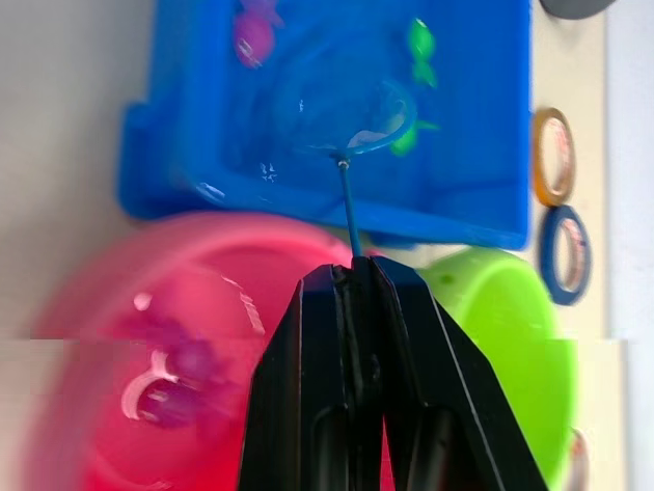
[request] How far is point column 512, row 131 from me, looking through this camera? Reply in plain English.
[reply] Point column 512, row 131 appears at a camera distance of 23.7 centimetres.
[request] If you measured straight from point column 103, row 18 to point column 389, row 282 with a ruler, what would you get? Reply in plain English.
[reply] The 3D distance between point column 103, row 18 and point column 389, row 282 comes to 16.2 centimetres.
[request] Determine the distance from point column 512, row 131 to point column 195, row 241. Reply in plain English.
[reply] A string stretched from point column 512, row 131 to point column 195, row 241 would measure 19.8 centimetres.
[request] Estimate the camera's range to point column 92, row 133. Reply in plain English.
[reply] The distance between the lens and point column 92, row 133 is 15.5 centimetres.
